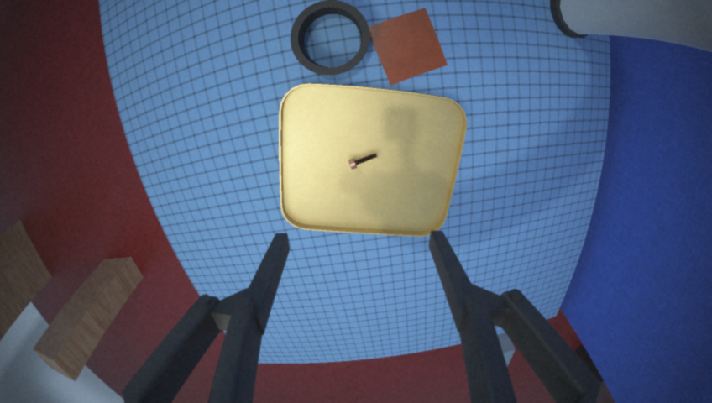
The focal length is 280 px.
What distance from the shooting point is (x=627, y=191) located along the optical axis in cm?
38.3

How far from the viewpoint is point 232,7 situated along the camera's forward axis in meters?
0.307

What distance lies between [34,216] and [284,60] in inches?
101.08

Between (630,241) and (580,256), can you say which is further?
(580,256)

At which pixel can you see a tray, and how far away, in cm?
[380,184], 43.3 cm

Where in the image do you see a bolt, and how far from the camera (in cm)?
[360, 160], 40.4 cm

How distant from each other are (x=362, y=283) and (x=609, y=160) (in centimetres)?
58.4

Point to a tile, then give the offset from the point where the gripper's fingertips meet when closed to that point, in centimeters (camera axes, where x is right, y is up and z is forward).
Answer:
[407,45], offset (6.8, 22.7, 21.2)

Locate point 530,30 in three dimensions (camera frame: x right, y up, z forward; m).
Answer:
(0.264, 0.259, 0.321)

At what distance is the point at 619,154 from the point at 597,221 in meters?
0.171

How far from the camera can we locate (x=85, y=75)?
830mm

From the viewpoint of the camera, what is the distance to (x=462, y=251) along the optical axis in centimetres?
50.0

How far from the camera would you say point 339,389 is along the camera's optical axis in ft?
6.334

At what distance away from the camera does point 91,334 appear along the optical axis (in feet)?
2.850

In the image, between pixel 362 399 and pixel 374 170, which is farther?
pixel 362 399

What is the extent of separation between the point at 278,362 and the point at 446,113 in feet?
2.349

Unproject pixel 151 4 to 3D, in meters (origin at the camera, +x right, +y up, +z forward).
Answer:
(-0.319, 0.307, 0.287)

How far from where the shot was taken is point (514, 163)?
1.381ft

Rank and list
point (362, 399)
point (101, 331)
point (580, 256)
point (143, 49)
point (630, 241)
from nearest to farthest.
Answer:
point (143, 49)
point (630, 241)
point (580, 256)
point (101, 331)
point (362, 399)

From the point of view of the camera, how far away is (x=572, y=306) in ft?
1.944
